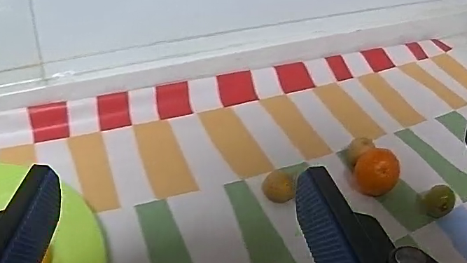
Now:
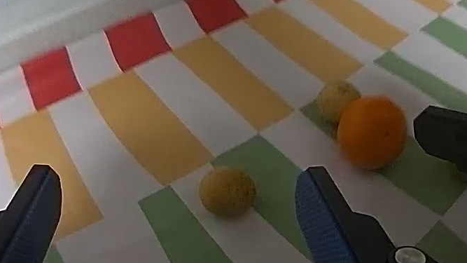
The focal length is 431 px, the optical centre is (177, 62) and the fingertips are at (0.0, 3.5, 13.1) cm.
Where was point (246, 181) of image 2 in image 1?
[293, 182]
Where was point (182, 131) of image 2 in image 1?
[257, 150]
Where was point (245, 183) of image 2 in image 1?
[292, 182]
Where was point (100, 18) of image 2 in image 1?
[215, 67]
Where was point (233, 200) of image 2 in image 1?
[282, 192]
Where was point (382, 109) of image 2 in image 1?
[385, 156]
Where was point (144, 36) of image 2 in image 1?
[242, 86]
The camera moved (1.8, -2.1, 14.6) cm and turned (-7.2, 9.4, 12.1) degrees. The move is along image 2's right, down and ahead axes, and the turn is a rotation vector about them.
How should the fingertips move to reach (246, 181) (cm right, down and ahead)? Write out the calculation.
Match in image 1: (293, 182)
Lens distortion: small
Corrected for the turn = (293, 182) rotated by (7.2, -9.4, -12.1) degrees = (234, 105)
Parallax in y = 105 - 181 = -76 px
Pixels from centre = 105 - 62 = 43 px
Depth = (focal length * move down - pixels from centre * move ahead) / parallax = (431 * (-2.1) - 43 * 14.6) / (-76) = (-905.1 - 627.8) / (-76) = -1532.9 / (-76) = 20.2 cm
Right of the camera: about 3.3 cm
Down from the camera: about 5.8 cm
From the fingertips = (right, down, depth) - fingertips = (3.3, 5.8, 20.2) - (0.0, 3.5, 13.1) = (3.3, 2.3, 7.1) cm
Between the fingers? no
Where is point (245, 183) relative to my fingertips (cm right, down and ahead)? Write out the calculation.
Match in image 1: (292, 182)
Lens distortion: small
Corrected for the turn = (292, 182) rotated by (7.2, -9.4, -12.1) degrees = (233, 105)
Parallax in y = 105 - 183 = -78 px
Pixels from centre = 105 - 62 = 43 px
Depth = (focal length * move down - pixels from centre * move ahead) / parallax = (431 * (-2.1) - 43 * 14.6) / (-78) = (-905.1 - 627.8) / (-78) = -1532.9 / (-78) = 19.7 cm
Right of the camera: about 3.2 cm
Down from the camera: about 5.7 cm
From the fingertips = (right, down, depth) - fingertips = (3.2, 5.7, 19.7) - (0.0, 3.5, 13.1) = (3.2, 2.2, 6.6) cm
Between the fingers? no
